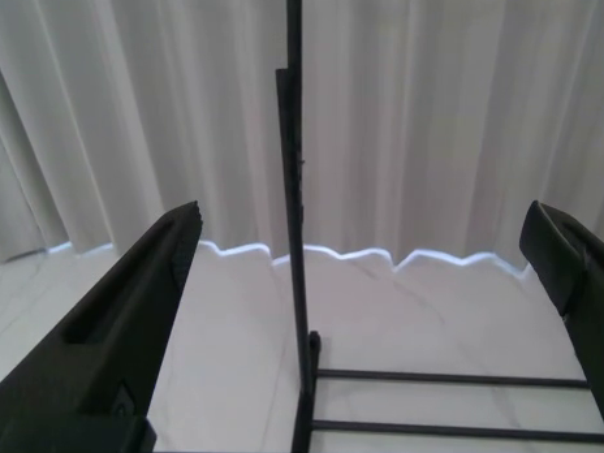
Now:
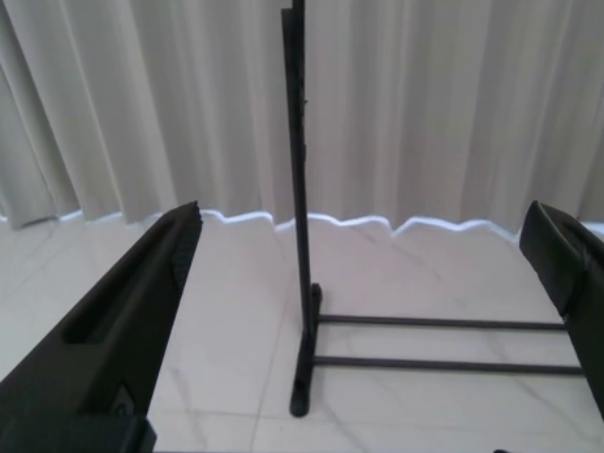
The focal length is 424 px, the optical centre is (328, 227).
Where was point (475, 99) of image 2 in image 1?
[483, 133]
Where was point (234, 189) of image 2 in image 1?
[230, 221]
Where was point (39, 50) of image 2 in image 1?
[23, 80]
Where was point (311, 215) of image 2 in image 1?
[309, 246]
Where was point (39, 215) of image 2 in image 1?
[26, 248]
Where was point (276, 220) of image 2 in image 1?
[273, 254]
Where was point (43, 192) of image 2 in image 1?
[30, 223]
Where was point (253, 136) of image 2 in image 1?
[249, 167]
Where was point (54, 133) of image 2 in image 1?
[40, 165]
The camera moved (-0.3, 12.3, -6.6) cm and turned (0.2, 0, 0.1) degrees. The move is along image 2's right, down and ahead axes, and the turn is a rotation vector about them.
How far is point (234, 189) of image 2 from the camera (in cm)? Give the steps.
In image 1: (230, 221)
Lens distortion: small
Corrected for the turn = (230, 221) rotated by (-0.2, 0, -0.1) degrees = (230, 223)
Parallax in y = 223 - 189 = 34 px
Pixels from centre = 223 - 227 = -4 px
Depth = (focal length * move down - pixels from centre * move ahead) / parallax = (424 * 12.3 - (-4) * (-6.6)) / 34 = (5215.2 - 26.4) / 34 = 5188.8 / 34 = 152.6 cm
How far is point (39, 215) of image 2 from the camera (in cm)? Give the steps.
In image 1: (26, 248)
Lens distortion: small
Corrected for the turn = (26, 248) rotated by (-0.2, 0, -0.1) degrees = (26, 250)
Parallax in y = 250 - 215 = 35 px
Pixels from centre = 250 - 227 = 23 px
Depth = (focal length * move down - pixels from centre * move ahead) / parallax = (424 * 12.3 - 23 * (-6.6)) / 35 = (5215.2 - (-151.8)) / 35 = 5367 / 35 = 153.3 cm
